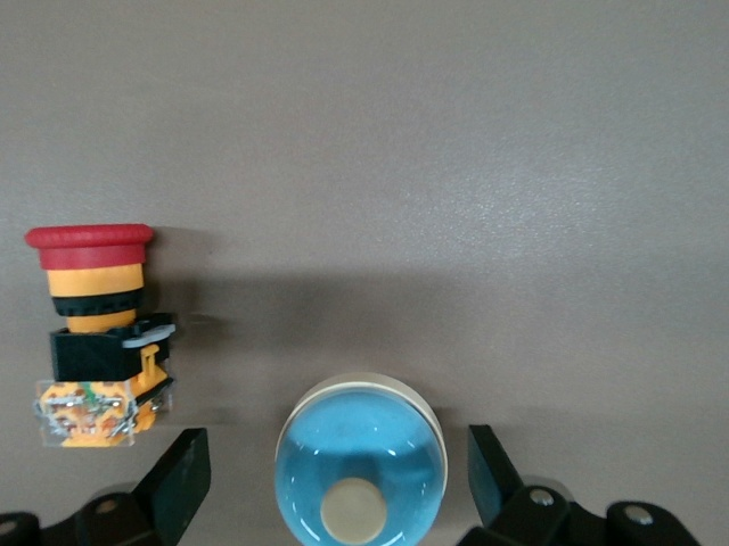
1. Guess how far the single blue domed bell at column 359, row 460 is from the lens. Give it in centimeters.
About 13.9 cm.
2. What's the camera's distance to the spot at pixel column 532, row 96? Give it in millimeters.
Somewhere near 162 mm.
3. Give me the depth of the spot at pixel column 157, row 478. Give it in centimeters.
It's 11.6 cm away.
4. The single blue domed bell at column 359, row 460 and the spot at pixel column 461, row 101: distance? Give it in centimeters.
About 13.1 cm.
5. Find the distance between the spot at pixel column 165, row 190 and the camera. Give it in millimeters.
Estimated at 172 mm.
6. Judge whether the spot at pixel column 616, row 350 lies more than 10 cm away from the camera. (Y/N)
Y
